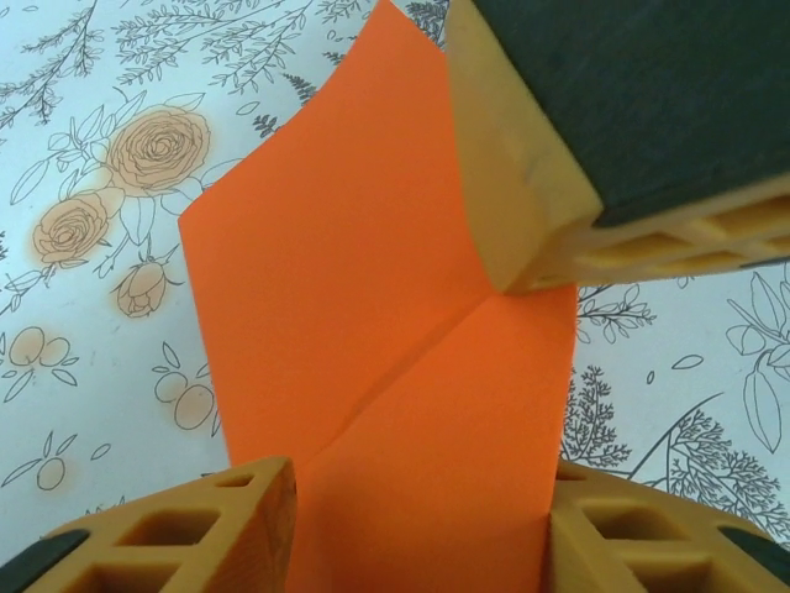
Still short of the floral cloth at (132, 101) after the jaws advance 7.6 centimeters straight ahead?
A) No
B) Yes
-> B) Yes
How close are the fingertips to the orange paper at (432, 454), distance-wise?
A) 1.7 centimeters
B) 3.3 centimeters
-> A) 1.7 centimeters
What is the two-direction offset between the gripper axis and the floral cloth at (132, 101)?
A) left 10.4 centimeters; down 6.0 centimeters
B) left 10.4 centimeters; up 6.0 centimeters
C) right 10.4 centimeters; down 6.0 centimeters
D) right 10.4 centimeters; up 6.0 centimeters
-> B) left 10.4 centimeters; up 6.0 centimeters
